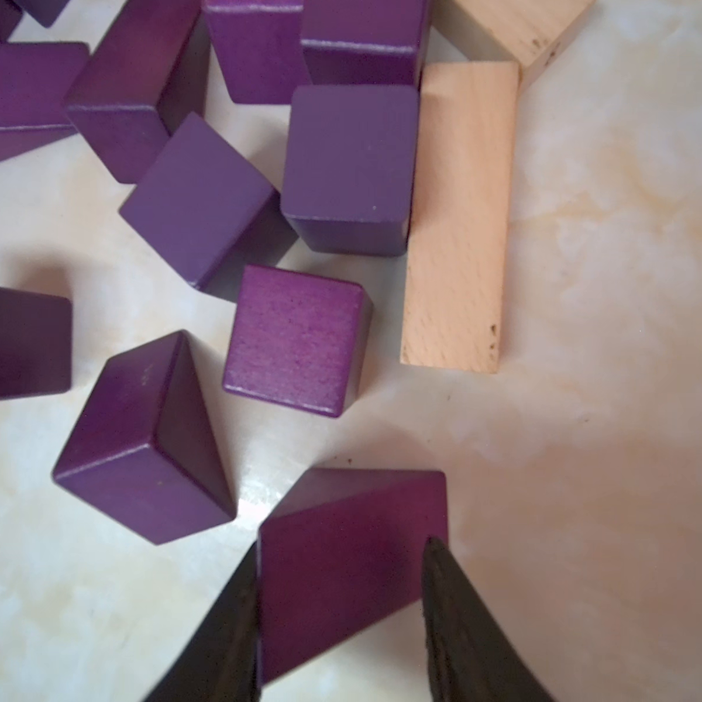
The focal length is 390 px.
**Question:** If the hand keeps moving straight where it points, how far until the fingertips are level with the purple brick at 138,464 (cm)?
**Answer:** approximately 1 cm

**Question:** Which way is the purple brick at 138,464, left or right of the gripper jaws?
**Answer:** left

